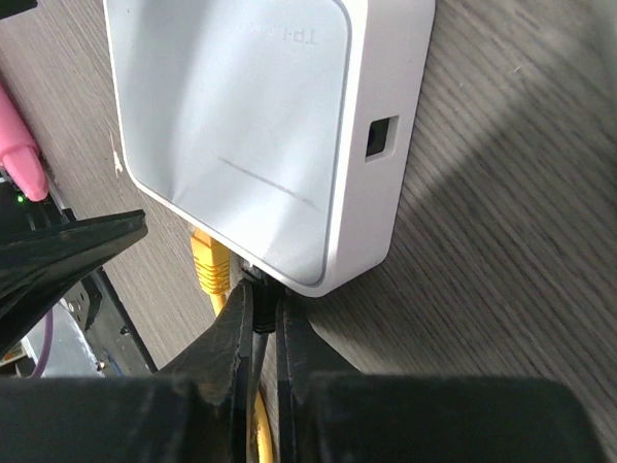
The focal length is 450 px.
Tell me the distance from the viewpoint to the black plug at (262, 288). In centimeters, please. No need to be exact. Spell it out. Fourteen centimetres
Estimate the left/right move needed to align the gripper with the yellow plug at (211, 261). In centimeters, please. No need to be exact. Spell it out. Left two centimetres
Is the white switch at (249, 114) positioned less than 5 centimetres from the arm's fingertips? No
